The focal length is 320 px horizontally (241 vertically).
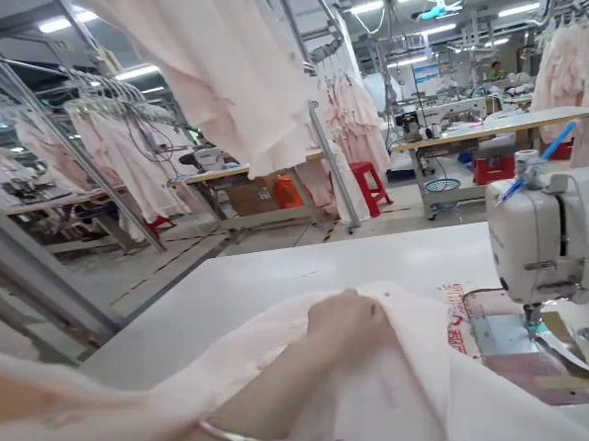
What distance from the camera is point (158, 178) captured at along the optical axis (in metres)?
2.470

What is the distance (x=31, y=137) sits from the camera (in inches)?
110.37

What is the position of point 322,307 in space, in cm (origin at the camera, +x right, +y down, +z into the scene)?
(3.2, 12.4, 33.9)

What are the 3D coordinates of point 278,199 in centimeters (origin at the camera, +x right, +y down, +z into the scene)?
(-12.6, -26.5, 316.2)

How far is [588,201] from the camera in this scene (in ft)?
0.482

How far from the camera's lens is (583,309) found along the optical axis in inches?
11.09

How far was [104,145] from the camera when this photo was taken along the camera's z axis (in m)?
2.685

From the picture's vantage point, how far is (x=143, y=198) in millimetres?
2739

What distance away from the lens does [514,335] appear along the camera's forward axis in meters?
0.288

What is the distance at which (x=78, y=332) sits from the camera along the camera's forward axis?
1.971ft

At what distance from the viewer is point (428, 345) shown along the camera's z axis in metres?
0.286

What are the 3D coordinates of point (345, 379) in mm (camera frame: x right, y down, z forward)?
(52, 214, 313)

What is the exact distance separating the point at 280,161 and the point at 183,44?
0.235m
